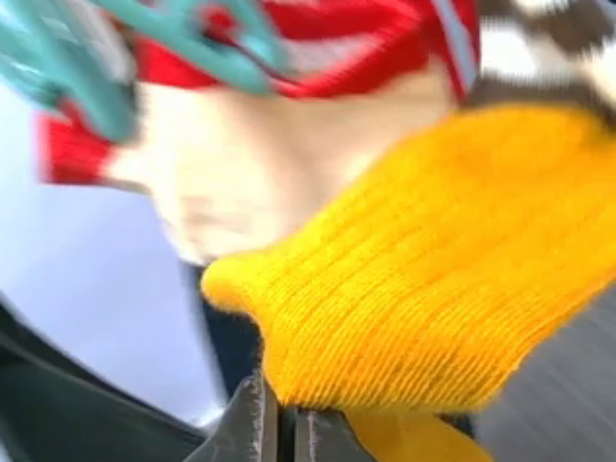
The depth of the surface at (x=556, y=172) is 0.130 meters.
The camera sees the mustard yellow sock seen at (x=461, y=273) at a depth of 0.123 meters.
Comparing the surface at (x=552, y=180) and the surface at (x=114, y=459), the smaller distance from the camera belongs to the surface at (x=552, y=180).
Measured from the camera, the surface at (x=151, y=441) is 0.250 meters away.
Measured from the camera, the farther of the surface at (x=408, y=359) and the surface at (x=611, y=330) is the surface at (x=611, y=330).
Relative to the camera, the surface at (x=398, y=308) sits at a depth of 0.118 meters.
